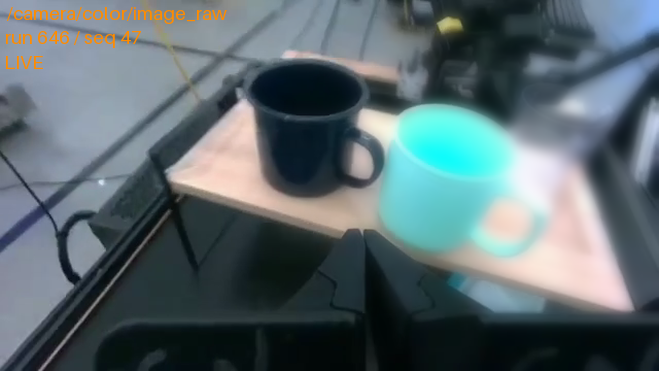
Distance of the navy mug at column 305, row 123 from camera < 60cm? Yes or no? yes
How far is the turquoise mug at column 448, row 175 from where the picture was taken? 21cm
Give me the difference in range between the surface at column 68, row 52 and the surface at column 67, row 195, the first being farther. 95cm
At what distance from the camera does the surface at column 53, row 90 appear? 207cm
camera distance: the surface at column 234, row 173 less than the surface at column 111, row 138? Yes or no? yes
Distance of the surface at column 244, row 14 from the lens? 312cm
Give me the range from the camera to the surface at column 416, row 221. 24cm
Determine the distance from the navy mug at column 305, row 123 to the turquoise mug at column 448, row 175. 11cm
